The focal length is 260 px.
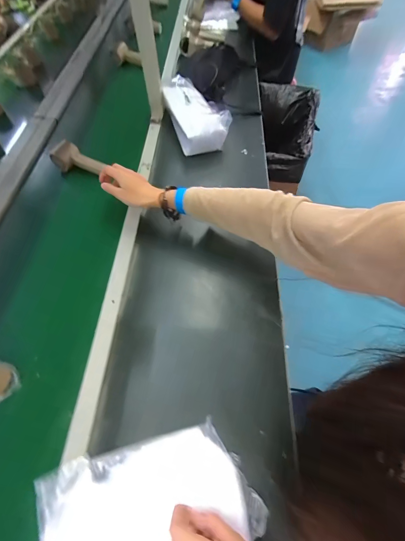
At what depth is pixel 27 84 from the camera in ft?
3.04

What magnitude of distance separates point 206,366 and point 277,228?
30.5cm

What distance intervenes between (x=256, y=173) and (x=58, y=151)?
51.9 cm

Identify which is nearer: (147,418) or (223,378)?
(147,418)

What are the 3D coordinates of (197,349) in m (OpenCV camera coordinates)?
(-0.011, 0.166, 0.530)

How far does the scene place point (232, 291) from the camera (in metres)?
0.52

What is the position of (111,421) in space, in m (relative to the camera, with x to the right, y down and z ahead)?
(-0.148, 0.246, 0.404)

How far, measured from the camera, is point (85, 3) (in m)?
1.27

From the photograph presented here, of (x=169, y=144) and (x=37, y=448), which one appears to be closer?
(x=37, y=448)

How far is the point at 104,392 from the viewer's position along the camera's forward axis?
0.42m

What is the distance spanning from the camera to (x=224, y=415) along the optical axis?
1.573 feet

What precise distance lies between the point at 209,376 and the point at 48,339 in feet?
1.05

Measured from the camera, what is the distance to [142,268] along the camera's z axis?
20.34 inches

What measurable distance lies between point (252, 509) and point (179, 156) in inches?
28.60

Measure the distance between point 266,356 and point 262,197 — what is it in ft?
1.01

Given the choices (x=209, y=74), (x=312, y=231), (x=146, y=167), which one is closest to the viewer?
(x=312, y=231)

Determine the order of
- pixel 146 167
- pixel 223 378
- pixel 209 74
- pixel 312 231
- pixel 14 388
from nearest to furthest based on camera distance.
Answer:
pixel 312 231
pixel 14 388
pixel 223 378
pixel 146 167
pixel 209 74

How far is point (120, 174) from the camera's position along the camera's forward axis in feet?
1.72

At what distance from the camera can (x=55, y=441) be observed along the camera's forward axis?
0.39 metres

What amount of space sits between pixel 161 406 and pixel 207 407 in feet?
0.29

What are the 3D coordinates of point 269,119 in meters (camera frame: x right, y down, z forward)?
(0.298, -0.668, 1.180)

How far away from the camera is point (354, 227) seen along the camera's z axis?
30.0 cm

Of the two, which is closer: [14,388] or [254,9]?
[14,388]
